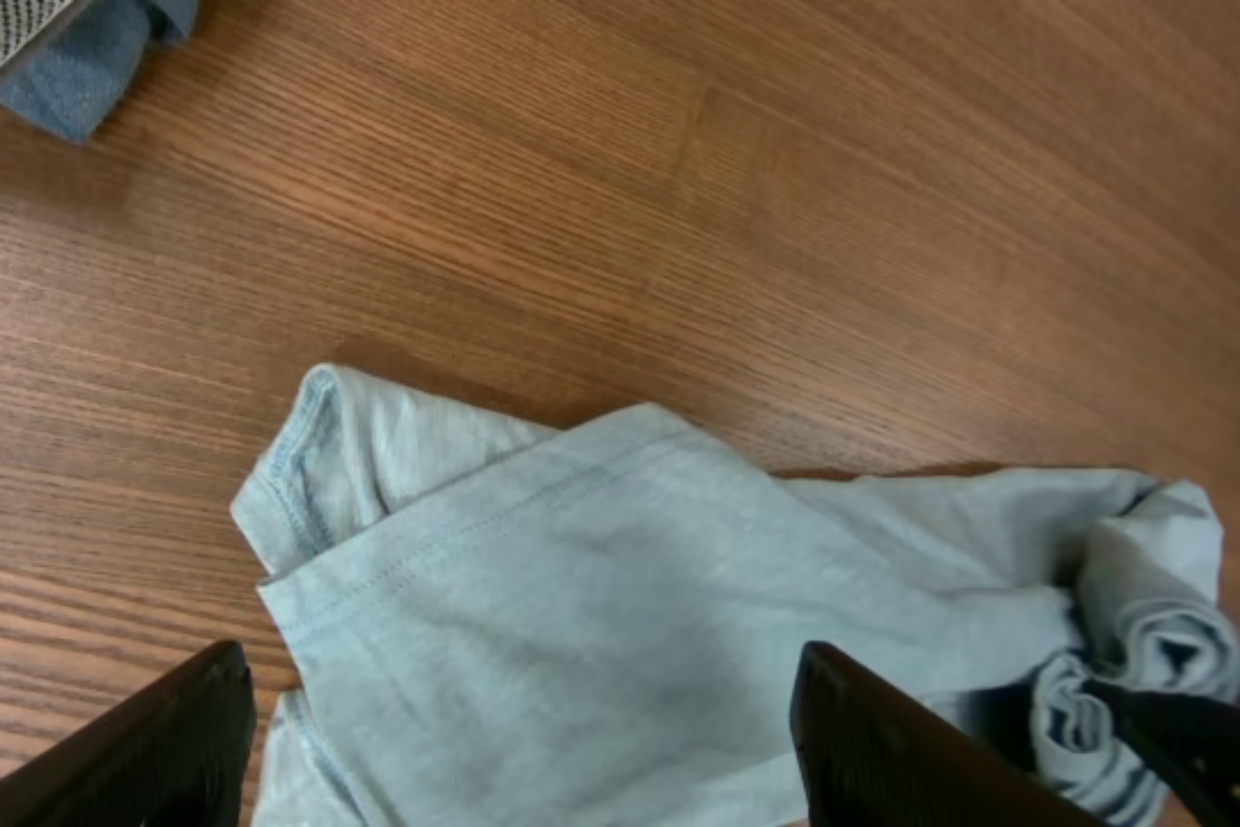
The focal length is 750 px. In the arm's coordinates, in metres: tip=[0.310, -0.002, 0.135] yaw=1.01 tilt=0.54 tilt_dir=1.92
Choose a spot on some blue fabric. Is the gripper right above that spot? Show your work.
Blue fabric: at (60, 93)
Where the gripper would land: (369, 511)
Gap right in the image ≈ -0.079 m
Gap up in the image ≈ 0.110 m
Image right, in the arm's axes = (cos(yaw), sin(yaw)) = (cos(1.01), sin(1.01)) = (0.532, 0.847)
Image up, in the arm's axes = (-sin(yaw), cos(yaw)) = (-0.847, 0.532)
Move = gap right × image right + gap up × image up = -0.079 × (0.532, 0.847) + 0.110 × (-0.847, 0.532) = (-0.135, -0.008) m
Target = tip + move = (0.310, -0.002) + (-0.135, -0.008) = (0.175, -0.010) m
Length of the move = √((-0.135)² + (-0.008)²) = 0.135 m
Lined up (within 0.02 m)? 0.135 ≥ 0.02, so no
